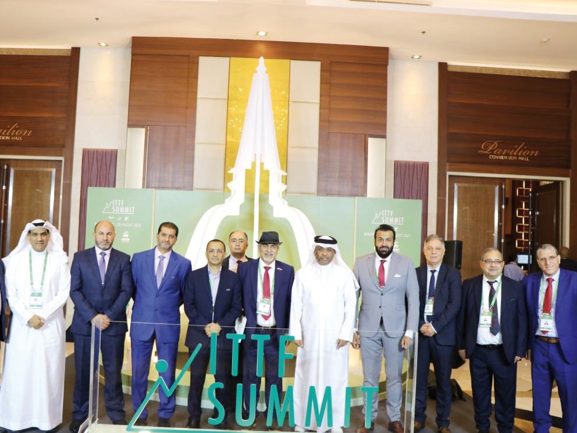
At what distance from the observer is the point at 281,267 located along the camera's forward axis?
406 centimetres

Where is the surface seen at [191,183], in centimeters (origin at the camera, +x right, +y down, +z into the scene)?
(-138, -48, 777)

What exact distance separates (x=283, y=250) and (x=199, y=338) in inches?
150

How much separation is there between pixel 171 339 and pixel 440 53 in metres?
6.67

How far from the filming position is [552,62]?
844 cm

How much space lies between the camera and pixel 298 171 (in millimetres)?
7885

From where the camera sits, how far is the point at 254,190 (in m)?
6.17

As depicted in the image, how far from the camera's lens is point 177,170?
7793mm

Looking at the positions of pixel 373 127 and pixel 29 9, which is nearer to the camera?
pixel 29 9

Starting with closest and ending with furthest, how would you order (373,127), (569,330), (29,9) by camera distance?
(569,330)
(29,9)
(373,127)

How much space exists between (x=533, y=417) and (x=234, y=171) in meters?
3.64

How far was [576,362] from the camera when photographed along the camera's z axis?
3854 mm

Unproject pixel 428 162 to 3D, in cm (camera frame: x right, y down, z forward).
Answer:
(211, -81, 840)

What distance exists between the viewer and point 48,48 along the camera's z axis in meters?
8.20

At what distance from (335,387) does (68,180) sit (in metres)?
6.25

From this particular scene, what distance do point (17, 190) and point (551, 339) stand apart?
7506mm

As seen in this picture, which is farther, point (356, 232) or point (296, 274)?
point (356, 232)

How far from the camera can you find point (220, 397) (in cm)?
298

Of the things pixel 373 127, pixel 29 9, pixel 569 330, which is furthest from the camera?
pixel 373 127

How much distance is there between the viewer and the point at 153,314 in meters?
3.98

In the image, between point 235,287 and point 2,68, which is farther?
point 2,68

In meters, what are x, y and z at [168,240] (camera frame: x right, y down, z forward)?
(-0.90, 0.18, 4.07)

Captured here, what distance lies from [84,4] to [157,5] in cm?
90
